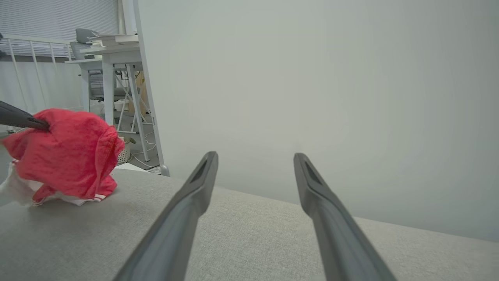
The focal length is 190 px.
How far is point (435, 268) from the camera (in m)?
0.244
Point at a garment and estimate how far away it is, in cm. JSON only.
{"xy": [66, 156], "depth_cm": 25.8}
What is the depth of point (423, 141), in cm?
42.4
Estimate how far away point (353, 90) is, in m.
0.454
